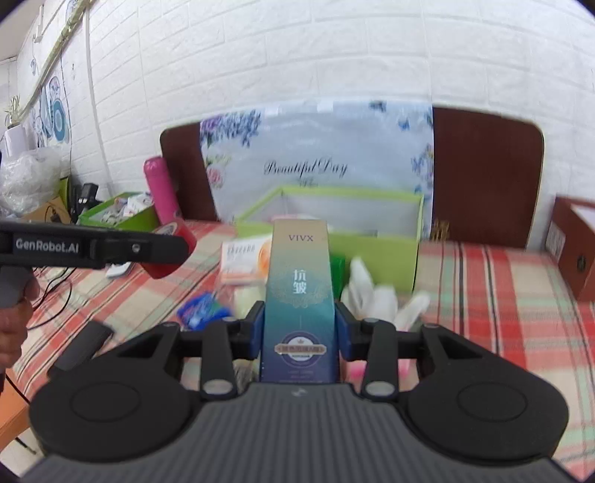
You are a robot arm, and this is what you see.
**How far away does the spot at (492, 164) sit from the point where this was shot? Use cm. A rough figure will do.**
Looks like 37cm.

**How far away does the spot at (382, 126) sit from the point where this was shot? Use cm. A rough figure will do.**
Looks like 42cm.

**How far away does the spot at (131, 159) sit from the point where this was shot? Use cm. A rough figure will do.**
Looks like 74cm.

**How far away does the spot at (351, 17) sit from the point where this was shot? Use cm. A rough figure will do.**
Looks like 36cm.

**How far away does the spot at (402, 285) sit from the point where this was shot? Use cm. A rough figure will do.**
Looks like 35cm.

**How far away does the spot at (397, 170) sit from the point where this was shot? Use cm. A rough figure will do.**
Looks like 44cm.

